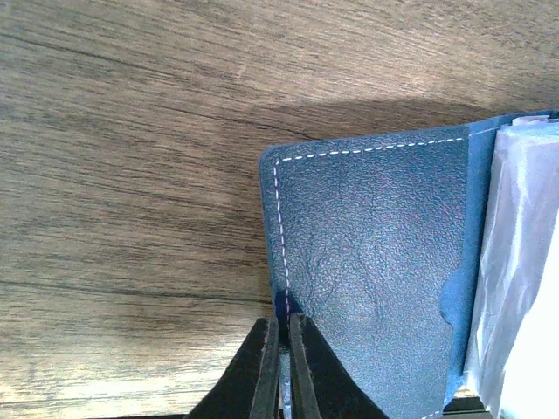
| distance camera to pixel [454, 24] | 9.8 centimeters |
| range to pixel [338, 57] | 9.3 centimeters |
| pixel [265, 177] z-depth | 9.1 centimeters |
| distance to pixel [506, 406] minus distance to pixel [134, 63] | 2.9 centimeters |
